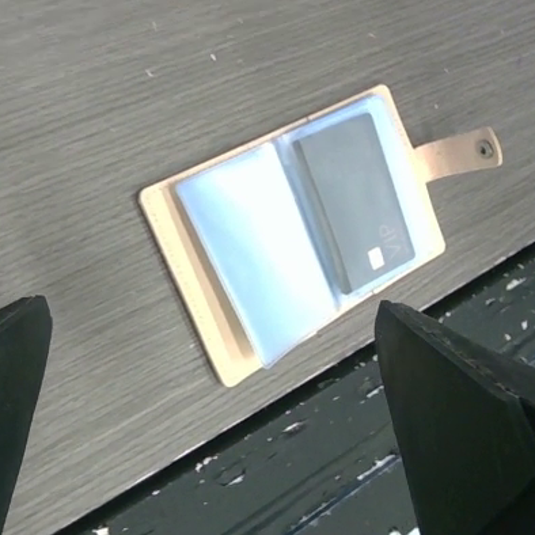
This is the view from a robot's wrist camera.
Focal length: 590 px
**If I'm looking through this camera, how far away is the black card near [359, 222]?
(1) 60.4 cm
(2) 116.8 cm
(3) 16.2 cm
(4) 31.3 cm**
4

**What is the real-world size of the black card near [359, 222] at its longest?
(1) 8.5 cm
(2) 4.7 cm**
1

